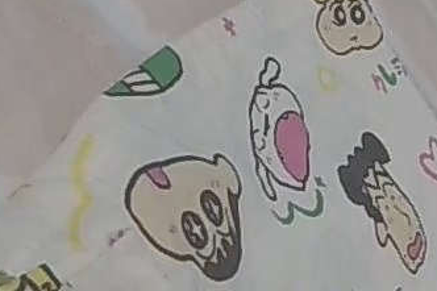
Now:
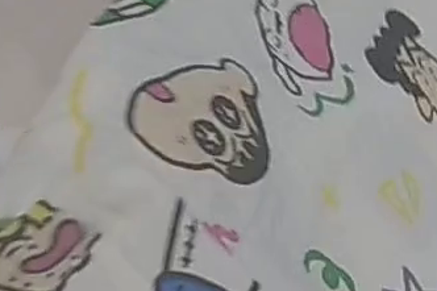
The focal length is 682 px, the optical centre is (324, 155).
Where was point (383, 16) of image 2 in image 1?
[359, 137]
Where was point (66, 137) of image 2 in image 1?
[64, 201]
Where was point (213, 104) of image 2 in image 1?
[202, 198]
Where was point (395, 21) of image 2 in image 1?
[369, 144]
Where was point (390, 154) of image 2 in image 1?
[343, 272]
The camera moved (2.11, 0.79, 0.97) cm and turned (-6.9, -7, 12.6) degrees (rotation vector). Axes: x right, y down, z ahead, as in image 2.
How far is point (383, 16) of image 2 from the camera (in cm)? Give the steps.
Same point in image 1: (359, 137)
Lens distortion: small
Corrected for the turn = (359, 137) rotated by (6.9, 7, -12.6) degrees = (430, 37)
Shift in x = 430 - 383 = 47 px
Pixels from centre = 430 - 324 = 106 px
Depth = (focal length * move right - pixels from centre * move ahead) / shift = (682 * 2.11 - 106 * 0.97) / 47 = (1439.02 - 102.82) / 47 = 1336.2 / 47 = 28.4 cm
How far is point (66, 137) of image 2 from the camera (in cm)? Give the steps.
Same point in image 1: (64, 201)
Lens distortion: too large to triangulate
Estimated depth: about 16.2 cm
